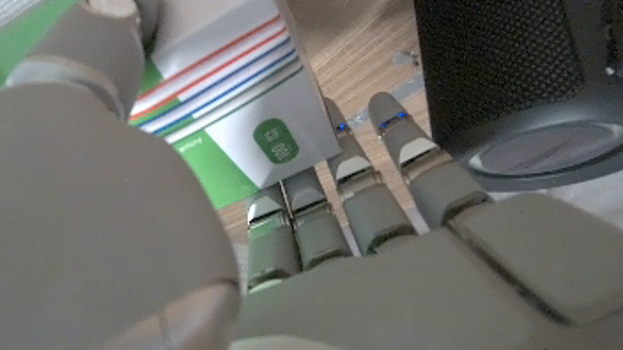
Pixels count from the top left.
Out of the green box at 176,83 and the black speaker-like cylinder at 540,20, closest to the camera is the green box.
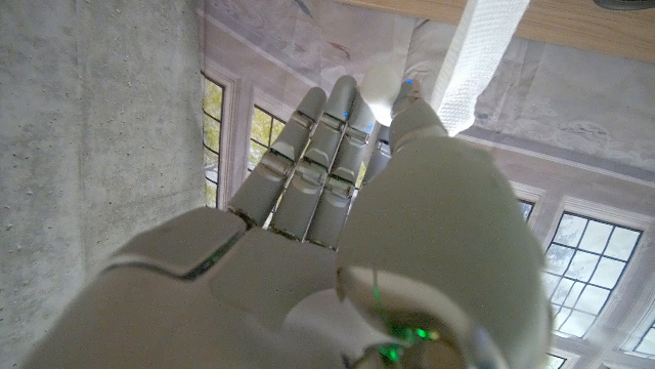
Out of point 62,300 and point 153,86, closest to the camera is point 62,300.
